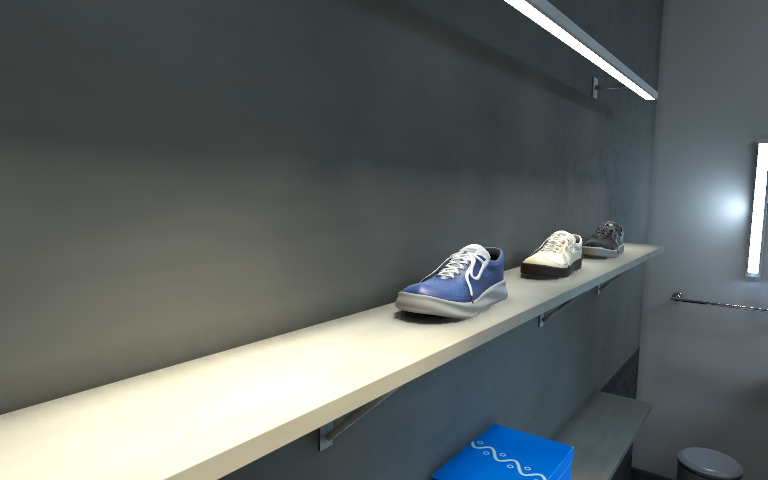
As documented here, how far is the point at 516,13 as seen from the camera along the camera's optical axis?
1.243m

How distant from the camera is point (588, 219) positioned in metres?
1.848

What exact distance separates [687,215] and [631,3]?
1.073 m

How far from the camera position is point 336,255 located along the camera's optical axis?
0.795 m

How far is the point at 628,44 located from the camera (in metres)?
2.115

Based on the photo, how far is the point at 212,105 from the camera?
60.4 centimetres

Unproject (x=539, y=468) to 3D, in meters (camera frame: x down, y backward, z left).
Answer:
(0.466, -1.107, -0.317)

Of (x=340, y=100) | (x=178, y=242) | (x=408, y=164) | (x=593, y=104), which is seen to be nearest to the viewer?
(x=178, y=242)

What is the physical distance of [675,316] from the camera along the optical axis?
267.7 centimetres

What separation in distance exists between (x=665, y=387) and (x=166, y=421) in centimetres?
284.0

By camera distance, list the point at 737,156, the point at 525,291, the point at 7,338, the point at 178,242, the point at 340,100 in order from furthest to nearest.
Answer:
the point at 737,156, the point at 525,291, the point at 340,100, the point at 178,242, the point at 7,338

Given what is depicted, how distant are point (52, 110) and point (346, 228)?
0.420 meters

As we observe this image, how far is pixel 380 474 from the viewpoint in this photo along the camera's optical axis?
932 mm

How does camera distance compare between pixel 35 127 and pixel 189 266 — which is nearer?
pixel 35 127

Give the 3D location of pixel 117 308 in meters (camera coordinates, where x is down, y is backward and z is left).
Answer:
(0.067, -0.533, 0.262)

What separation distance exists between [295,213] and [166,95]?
0.737 ft

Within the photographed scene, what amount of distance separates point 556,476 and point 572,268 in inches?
17.88

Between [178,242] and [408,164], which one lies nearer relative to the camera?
[178,242]

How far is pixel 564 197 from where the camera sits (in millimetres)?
1622

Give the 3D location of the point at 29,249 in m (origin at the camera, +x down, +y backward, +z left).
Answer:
(0.008, -0.466, 0.304)

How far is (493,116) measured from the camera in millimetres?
1186

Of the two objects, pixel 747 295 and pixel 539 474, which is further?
pixel 747 295

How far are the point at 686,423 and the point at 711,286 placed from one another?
696mm
